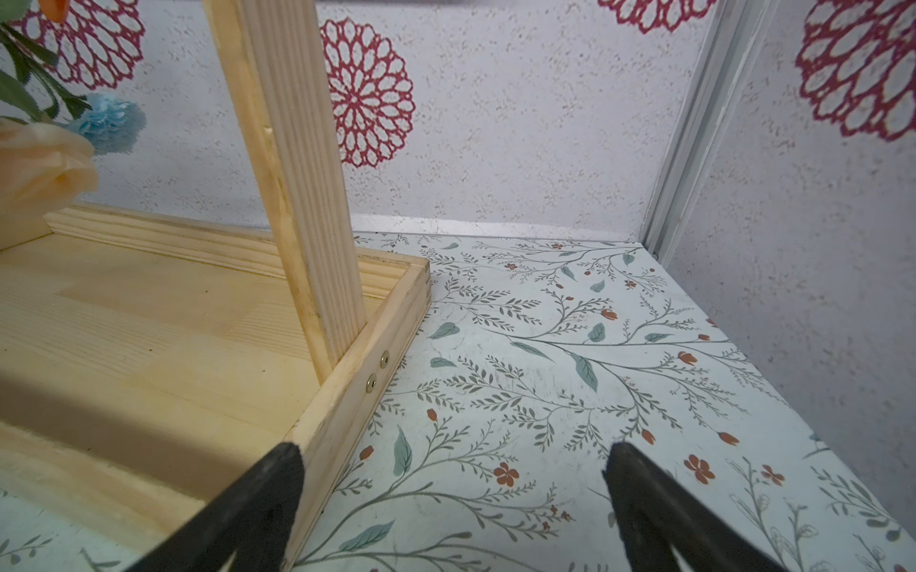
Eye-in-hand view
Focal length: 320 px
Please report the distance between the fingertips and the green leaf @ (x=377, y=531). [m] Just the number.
0.126

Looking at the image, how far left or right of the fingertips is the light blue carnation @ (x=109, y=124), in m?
left: 0.300

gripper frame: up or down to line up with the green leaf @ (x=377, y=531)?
down

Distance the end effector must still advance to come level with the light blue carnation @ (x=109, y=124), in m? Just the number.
0.237

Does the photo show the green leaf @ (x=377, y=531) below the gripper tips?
yes

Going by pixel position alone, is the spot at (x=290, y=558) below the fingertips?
yes

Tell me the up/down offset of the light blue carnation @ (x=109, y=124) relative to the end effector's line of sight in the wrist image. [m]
up: 0.077

